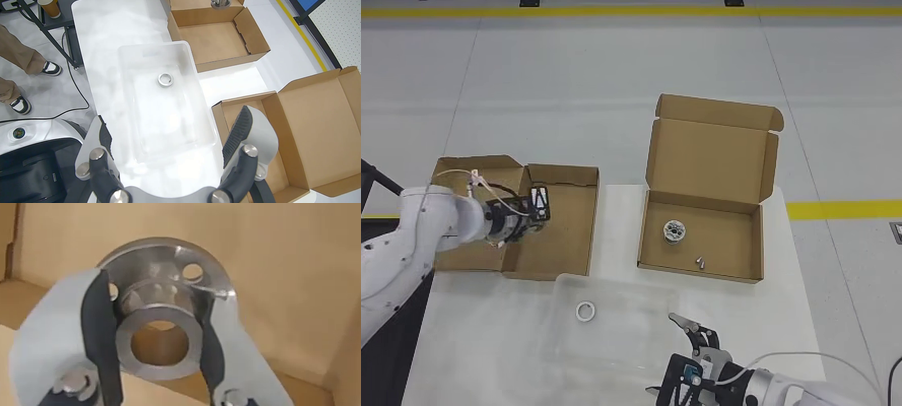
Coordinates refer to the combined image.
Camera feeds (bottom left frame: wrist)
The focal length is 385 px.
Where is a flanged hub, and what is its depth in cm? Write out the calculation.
Pixel: (156, 346)
Endpoints: (158, 238), (187, 376)
Size in the image = √((187 - 158)² + (376 - 238)²) = 141 px
True size ≈ 5.0 cm
Depth = focal length × true size / size in the image = 385 × 5.0 / 141 = 13.7 cm
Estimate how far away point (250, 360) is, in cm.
10.4
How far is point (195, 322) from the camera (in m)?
0.129
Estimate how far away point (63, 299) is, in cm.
11.7
